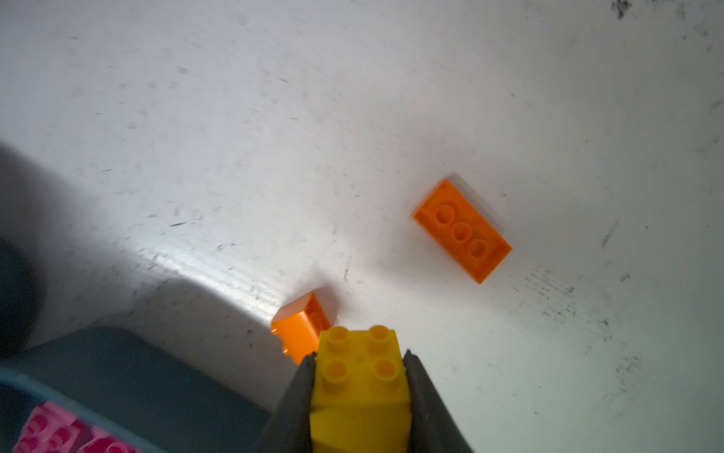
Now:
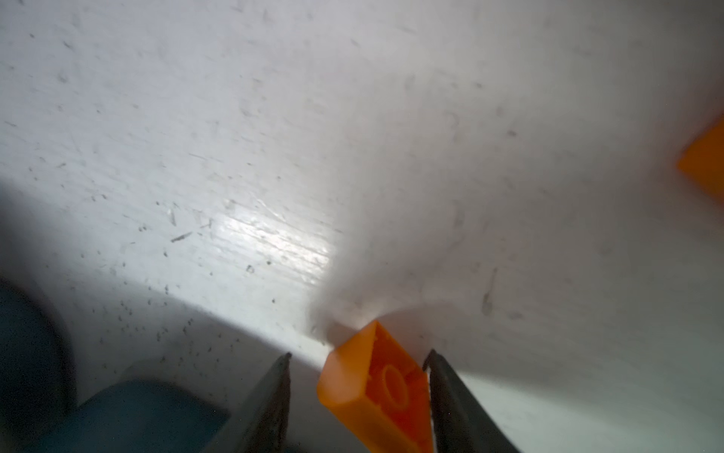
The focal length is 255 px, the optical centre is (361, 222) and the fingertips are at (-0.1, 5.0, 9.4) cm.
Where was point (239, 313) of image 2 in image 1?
[204, 277]
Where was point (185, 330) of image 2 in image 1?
[159, 288]
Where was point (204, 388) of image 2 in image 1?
[159, 335]
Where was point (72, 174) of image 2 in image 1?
[113, 176]
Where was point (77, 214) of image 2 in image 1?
[103, 201]
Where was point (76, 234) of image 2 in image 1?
[96, 214]
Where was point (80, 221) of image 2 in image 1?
[104, 206]
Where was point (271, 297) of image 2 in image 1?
[229, 266]
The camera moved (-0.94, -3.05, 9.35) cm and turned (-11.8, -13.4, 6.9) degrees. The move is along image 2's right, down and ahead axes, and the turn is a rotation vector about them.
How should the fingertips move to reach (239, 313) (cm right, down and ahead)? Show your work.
Same point in image 1: (204, 277)
Lens distortion: small
With the camera's turn undone = (204, 277) rotated by (11.8, 13.4, -6.9) degrees = (284, 234)
Disparity in y = 234 − 313 = -79 px
Pixels from centre = 234 − 222 = 12 px
Depth = (focal length × move down − pixels from centre × move ahead) ÷ disparity = (255 × (-3.05) − 12 × 9.35) ÷ (-79) = (-777.75 − 112.2) ÷ (-79) = -889.95 ÷ (-79) = 11.3 cm
Right of the camera ≈ -5.4 cm
Down from the camera ≈ 3.8 cm
Offset = (right, down, depth) − fingertips = (-5.4, 3.8, 11.3) − (-0.1, 5.0, 9.4) = (-5.3, -1.2, 1.9) cm
Between the fingers? no
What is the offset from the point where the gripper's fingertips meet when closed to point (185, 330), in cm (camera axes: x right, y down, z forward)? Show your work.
Same point in image 1: (159, 288)
Lens distortion: small
With the camera's turn undone = (159, 288) rotated by (11.8, 13.4, -6.9) degrees = (252, 246)
Disparity in y = 246 − 330 = -84 px
Pixels from centre = 246 − 222 = 24 px
Depth = (focal length × move down − pixels from centre × move ahead) ÷ disparity = (255 × (-3.05) − 24 × 9.35) ÷ (-84) = (-777.75 − 224.4) ÷ (-84) = -1002.15 ÷ (-84) = 11.9 cm
Right of the camera ≈ -8.2 cm
Down from the camera ≈ 4.7 cm
Offset = (right, down, depth) − fingertips = (-8.2, 4.7, 11.9) − (-0.1, 5.0, 9.4) = (-8.1, -0.3, 2.5) cm
Between the fingers? no
